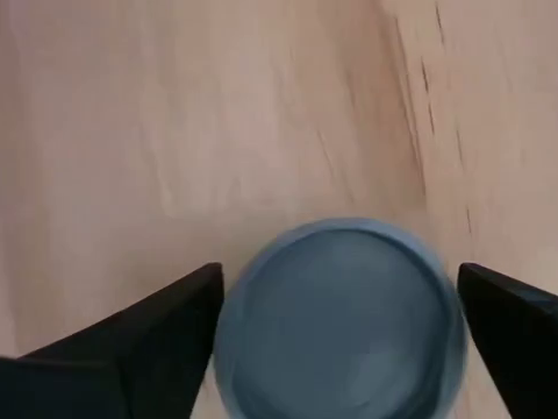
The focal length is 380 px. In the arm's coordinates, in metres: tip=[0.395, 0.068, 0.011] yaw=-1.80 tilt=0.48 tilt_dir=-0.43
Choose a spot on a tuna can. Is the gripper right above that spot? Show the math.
Tuna can: at (341, 314)
Going straight down, the gripper lands at: (346, 276)
Error right in the picture ≈ -0.003 m
Error up in the picture ≈ -0.010 m
Picture right, in the arm's axes = (cos(yaw), sin(yaw)) = (cos(-1.80), sin(-1.80)) = (-0.227, -0.974)
Picture up, in the arm's axes = (-sin(yaw), cos(yaw)) = (0.974, -0.227)
Move = error right × picture right + error up × picture up = -0.003 × (-0.227, -0.974) + (-0.010) × (0.974, -0.227) = (-0.009, 0.005) m
New position = tip + move = (0.395, 0.068) + (-0.009, 0.005) = (0.386, 0.073) m
Length of the move = √((-0.009)² + 0.005²) = 0.010 m
Lined up (within 0.02 m)? 0.010 < 0.02, so yes
